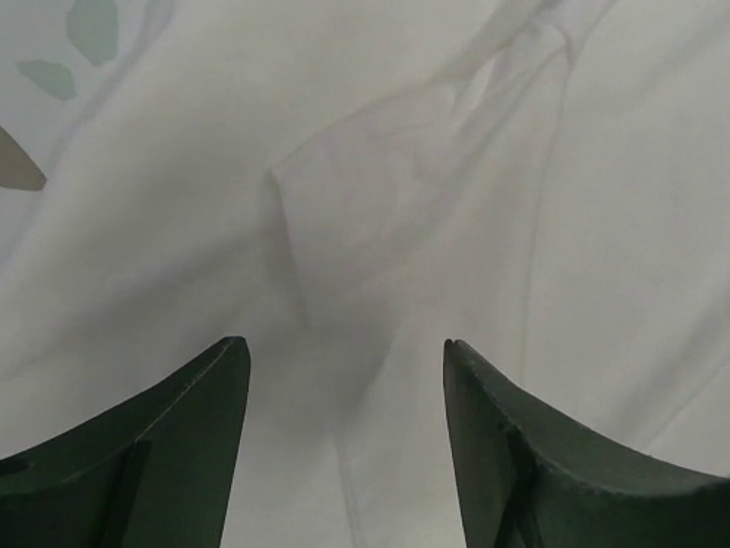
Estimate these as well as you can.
In this picture, how far from the camera is point (x=72, y=514)?
A. 26 mm
B. 40 mm
C. 62 mm
Answer: C. 62 mm
Report the depth value at point (x=2, y=249).
A. 160 mm
B. 75 mm
Answer: A. 160 mm
What's the range from the camera to point (x=580, y=327)?
A. 602 mm
B. 113 mm
C. 198 mm
D. 345 mm
Answer: C. 198 mm
Work out which of point (x=303, y=71) and point (x=482, y=239) is closer to the camera.
A. point (x=482, y=239)
B. point (x=303, y=71)
Answer: B. point (x=303, y=71)
